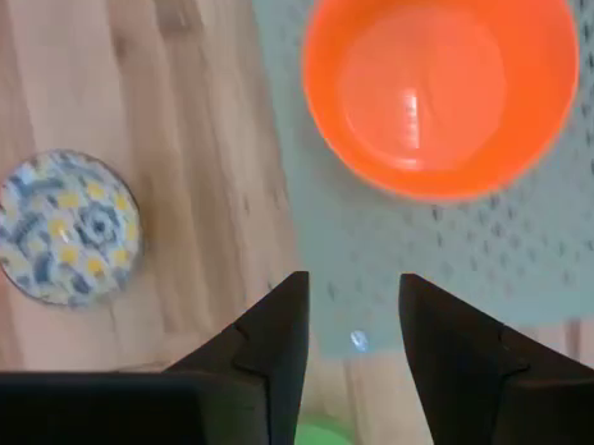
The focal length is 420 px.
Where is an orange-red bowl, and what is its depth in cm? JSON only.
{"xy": [441, 79], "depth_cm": 22.1}
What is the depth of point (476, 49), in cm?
21.9
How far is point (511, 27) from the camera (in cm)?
20.7
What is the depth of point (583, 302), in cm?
22.7
